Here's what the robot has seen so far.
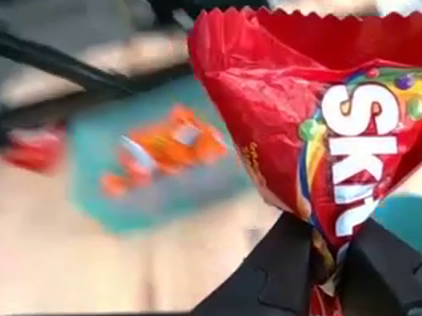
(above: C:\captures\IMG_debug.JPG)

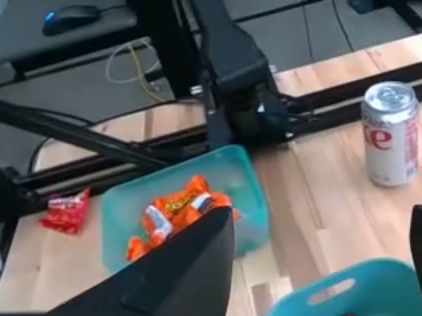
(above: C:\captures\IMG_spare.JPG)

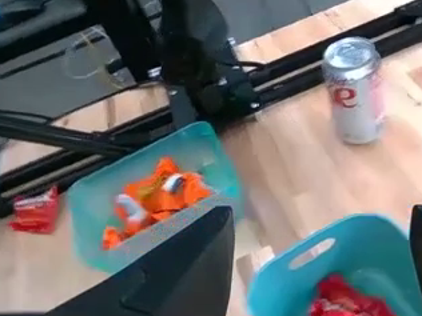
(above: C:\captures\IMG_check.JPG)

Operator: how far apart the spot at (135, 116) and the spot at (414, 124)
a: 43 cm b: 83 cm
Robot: a
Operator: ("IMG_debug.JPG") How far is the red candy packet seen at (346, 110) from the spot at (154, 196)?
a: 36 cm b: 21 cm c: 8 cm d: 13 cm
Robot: a
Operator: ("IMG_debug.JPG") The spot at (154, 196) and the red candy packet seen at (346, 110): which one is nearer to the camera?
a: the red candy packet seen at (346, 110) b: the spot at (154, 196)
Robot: a
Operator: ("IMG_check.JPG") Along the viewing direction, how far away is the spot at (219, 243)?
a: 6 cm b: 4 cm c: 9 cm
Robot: c
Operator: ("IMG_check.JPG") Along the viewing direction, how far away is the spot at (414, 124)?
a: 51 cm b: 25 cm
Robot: a
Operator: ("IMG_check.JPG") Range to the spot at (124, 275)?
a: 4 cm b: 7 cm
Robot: b
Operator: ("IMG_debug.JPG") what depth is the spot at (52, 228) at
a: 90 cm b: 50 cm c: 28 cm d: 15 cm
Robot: b
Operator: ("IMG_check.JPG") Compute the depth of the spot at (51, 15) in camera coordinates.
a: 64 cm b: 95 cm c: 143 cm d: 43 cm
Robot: b
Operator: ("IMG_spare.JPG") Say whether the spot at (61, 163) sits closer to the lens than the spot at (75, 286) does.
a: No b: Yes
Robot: a
